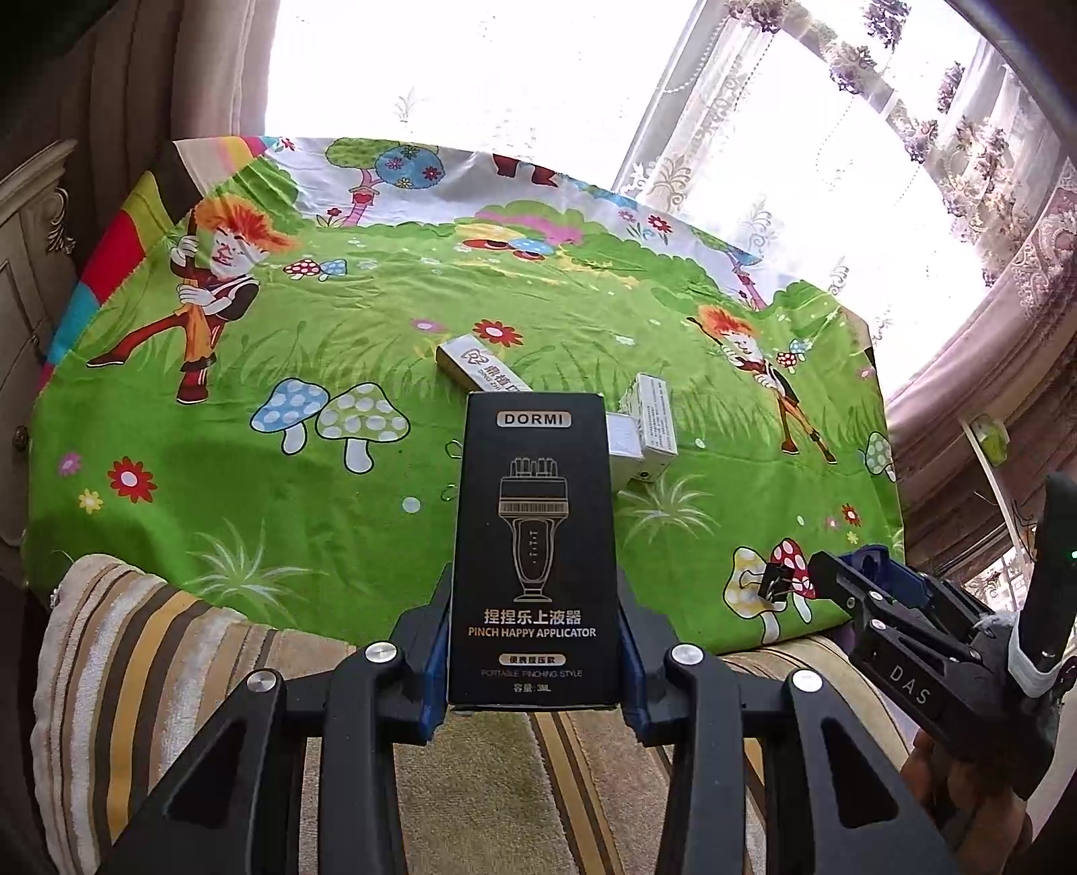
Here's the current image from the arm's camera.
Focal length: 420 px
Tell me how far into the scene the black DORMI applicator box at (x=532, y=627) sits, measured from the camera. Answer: Around 8.8cm.
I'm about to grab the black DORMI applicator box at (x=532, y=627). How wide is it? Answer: Around 3.8cm.
